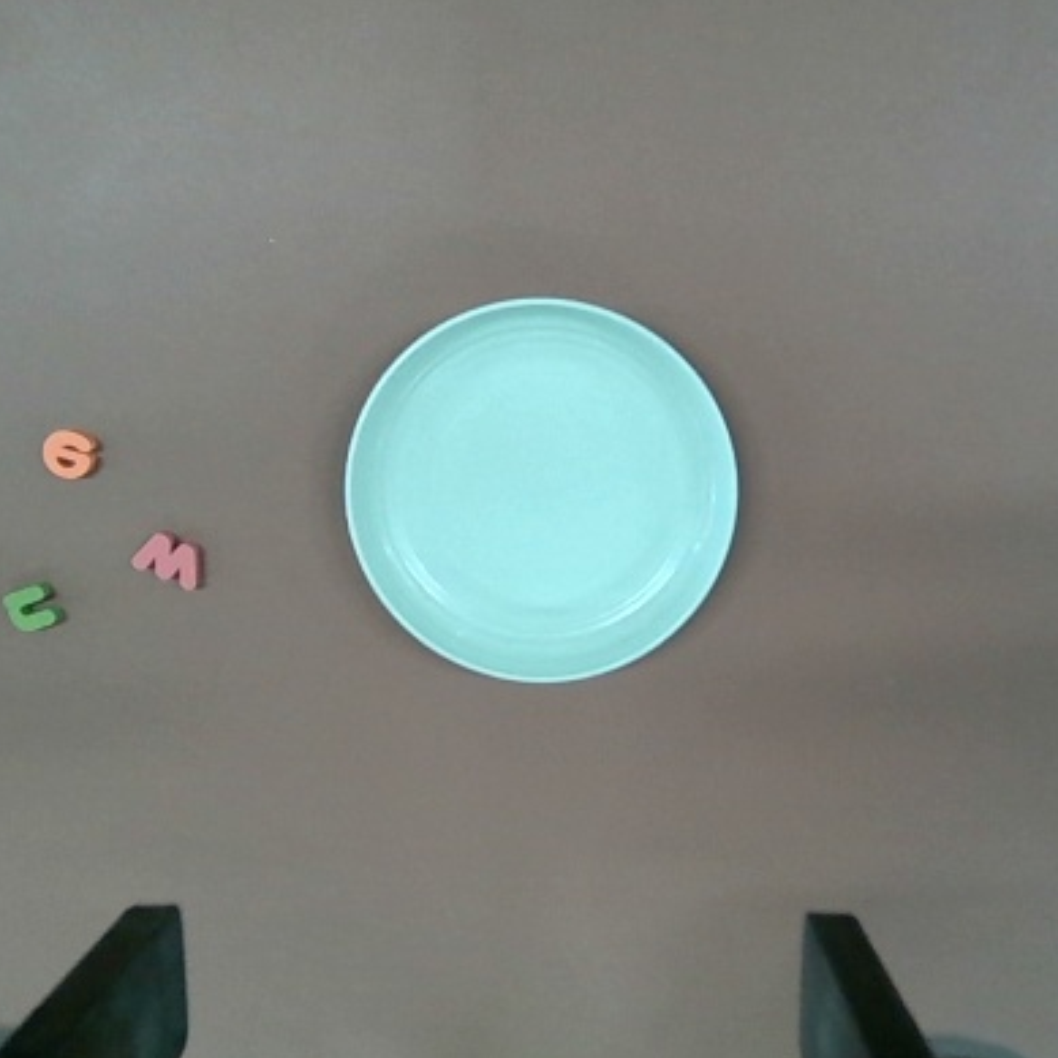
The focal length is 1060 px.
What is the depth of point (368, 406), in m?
0.521
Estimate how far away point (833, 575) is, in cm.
57.0
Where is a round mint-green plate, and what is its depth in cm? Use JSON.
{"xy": [539, 452], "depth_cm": 55.0}
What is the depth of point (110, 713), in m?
0.595
